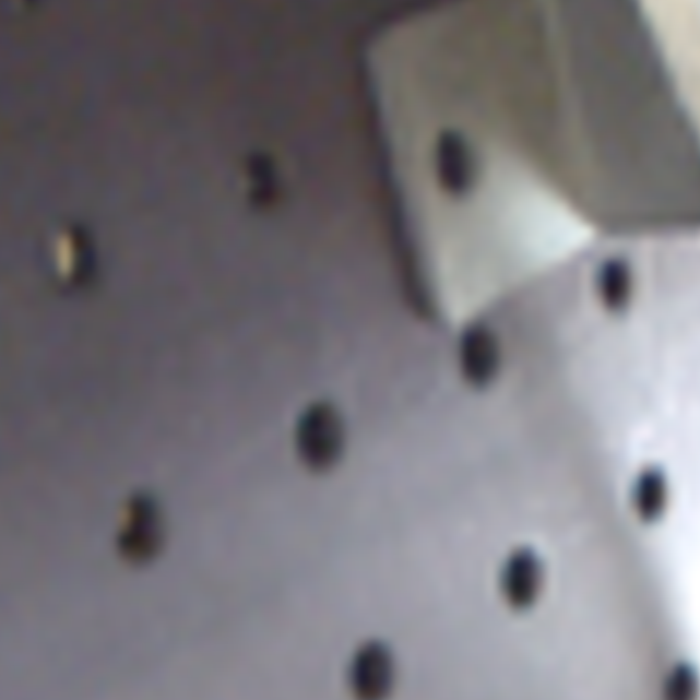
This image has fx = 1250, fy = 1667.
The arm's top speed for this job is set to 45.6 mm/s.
Question: I'd like the distance from the camera to point (112,5). Answer in mm. Tell me briefly.
Answer: Maybe 140 mm.

Question: Point (480,290) is how far from point (575,575) (mm)? Tell me briefly.
Answer: About 36 mm.

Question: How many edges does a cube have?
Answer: A cube has 12 edges.

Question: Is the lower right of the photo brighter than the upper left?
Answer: Yes, the lower right is brighter than the upper left.

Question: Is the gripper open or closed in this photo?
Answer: I can't tell, because no gripper fingers can be clearly made out in the photo.

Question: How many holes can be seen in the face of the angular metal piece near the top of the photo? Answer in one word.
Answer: One

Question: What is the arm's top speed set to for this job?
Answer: The arm's top speed is set to 45.6 mm/s.

Question: From the spot located at (539,112), how far is point (112,5) (mm)? Tell me briefly.
Answer: Around 58 mm.

